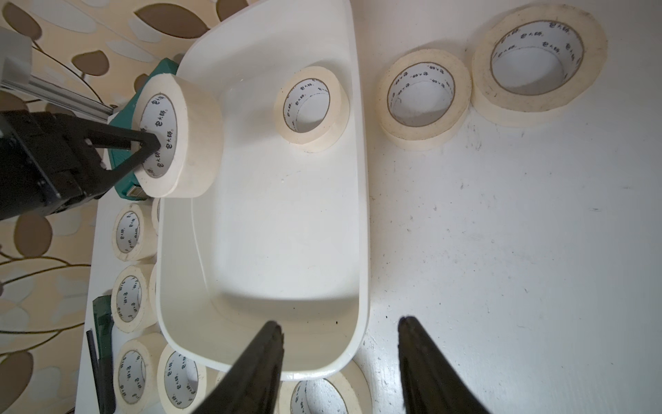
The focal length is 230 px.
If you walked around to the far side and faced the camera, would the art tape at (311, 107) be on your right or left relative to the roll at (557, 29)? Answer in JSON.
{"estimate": "right"}

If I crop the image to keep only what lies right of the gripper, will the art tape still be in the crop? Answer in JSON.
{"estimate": "no"}

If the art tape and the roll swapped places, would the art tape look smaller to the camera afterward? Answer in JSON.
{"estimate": "no"}

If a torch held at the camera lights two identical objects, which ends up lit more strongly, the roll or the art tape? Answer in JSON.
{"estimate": "the roll"}

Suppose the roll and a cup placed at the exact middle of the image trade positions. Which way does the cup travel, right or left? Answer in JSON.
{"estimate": "right"}

